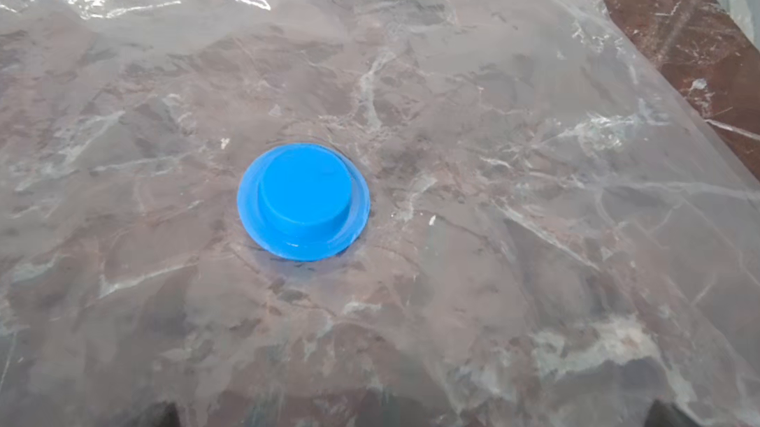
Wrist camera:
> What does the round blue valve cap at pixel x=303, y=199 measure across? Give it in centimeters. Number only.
5.3
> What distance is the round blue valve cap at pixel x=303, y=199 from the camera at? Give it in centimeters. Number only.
18.5
